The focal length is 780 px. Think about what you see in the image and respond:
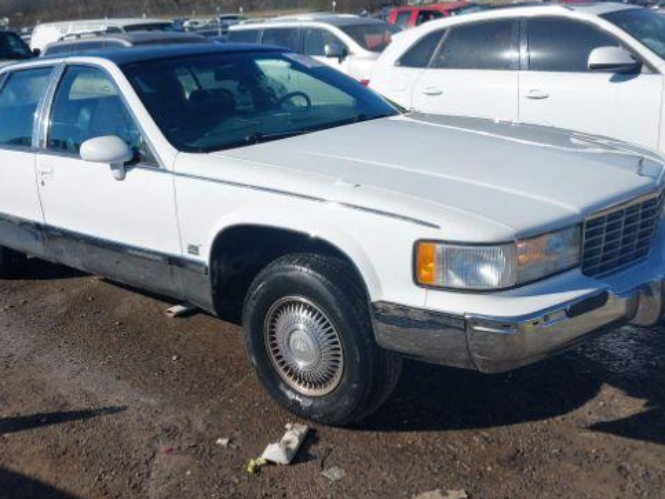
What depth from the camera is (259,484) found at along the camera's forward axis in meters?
3.21

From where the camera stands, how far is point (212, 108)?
13.8 ft

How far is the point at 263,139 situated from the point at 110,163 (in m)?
0.80

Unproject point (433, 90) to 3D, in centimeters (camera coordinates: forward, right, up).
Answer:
(730, 94, 149)

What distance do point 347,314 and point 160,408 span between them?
1.22 metres

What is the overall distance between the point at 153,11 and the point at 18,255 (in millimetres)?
64575

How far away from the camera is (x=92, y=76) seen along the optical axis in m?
4.42

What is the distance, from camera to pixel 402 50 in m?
7.72

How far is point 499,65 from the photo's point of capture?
23.0 ft

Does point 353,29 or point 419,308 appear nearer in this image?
point 419,308

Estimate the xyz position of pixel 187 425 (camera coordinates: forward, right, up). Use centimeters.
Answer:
(369, -69, -83)

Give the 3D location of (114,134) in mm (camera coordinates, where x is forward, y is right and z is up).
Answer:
(4193, -1189, 628)

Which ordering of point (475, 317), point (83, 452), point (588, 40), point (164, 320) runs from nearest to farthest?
point (475, 317) → point (83, 452) → point (164, 320) → point (588, 40)

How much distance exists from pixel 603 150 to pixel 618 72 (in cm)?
271

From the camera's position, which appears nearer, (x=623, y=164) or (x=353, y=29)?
(x=623, y=164)

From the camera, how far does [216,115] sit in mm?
4179

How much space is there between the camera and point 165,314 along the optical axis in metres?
5.11

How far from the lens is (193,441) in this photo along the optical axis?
11.6 feet

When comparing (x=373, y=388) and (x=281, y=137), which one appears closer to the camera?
(x=373, y=388)

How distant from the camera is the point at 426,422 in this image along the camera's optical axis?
3649mm

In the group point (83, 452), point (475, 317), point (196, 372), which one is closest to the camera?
point (475, 317)

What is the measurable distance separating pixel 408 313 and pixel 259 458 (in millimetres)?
947

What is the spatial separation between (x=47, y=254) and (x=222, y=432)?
79.0 inches
